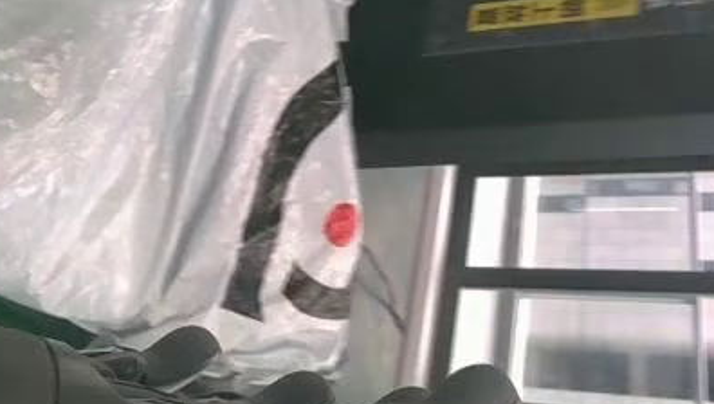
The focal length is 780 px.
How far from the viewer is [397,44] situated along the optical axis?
473mm

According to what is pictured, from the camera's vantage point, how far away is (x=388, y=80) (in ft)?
1.512

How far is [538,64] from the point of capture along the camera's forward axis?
431 millimetres

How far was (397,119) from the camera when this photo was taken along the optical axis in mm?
445

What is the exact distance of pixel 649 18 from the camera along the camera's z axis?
421mm

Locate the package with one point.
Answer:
(45, 56)

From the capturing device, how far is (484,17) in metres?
0.460

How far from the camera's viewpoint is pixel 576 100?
0.412 m
